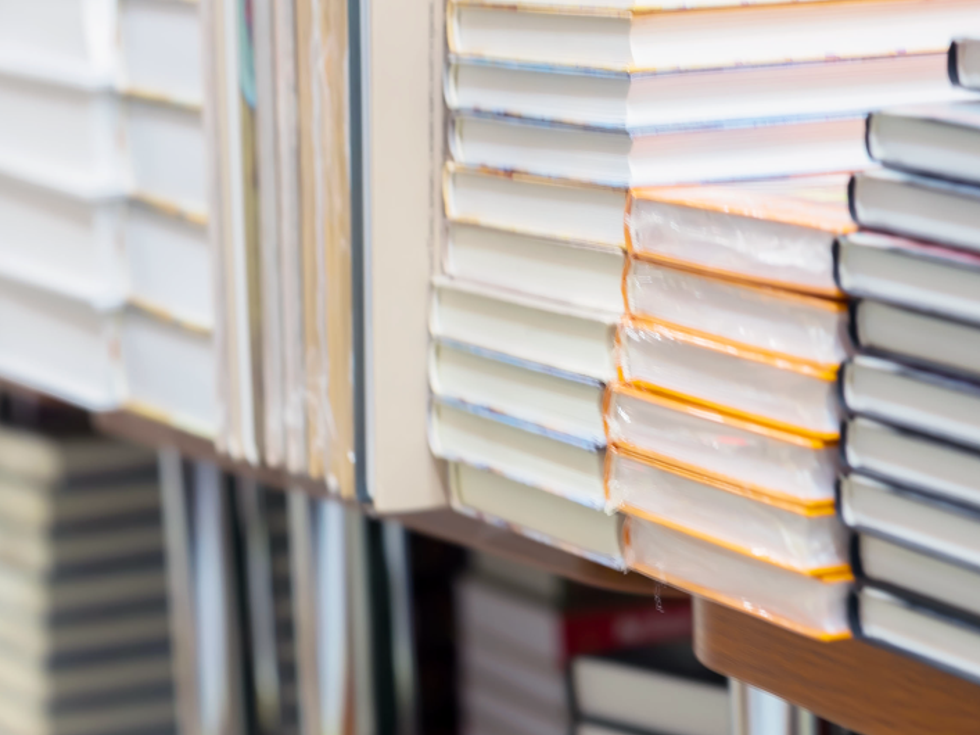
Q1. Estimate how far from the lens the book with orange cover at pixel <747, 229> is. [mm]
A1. 1170 mm

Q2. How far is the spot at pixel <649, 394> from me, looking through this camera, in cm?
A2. 124.2 cm

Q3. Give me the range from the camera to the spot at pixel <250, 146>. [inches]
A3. 59.2 in

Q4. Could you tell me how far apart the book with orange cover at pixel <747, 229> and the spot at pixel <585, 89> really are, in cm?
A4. 12.7 cm

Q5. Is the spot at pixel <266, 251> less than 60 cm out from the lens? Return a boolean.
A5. false

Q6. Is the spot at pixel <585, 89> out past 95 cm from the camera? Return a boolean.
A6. true

